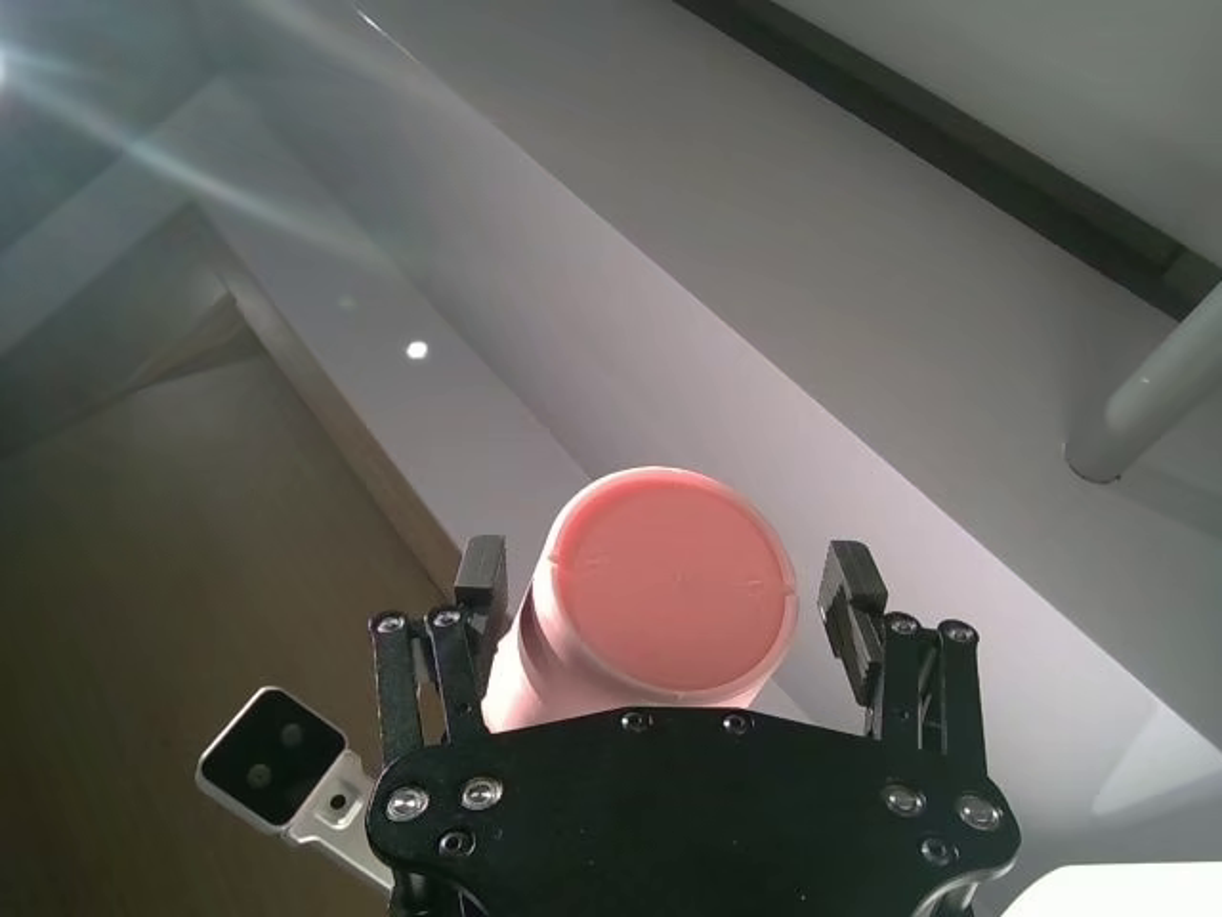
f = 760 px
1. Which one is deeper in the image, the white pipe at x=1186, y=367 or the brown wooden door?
the brown wooden door
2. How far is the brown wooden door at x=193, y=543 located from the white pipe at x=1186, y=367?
approx. 1399 millimetres
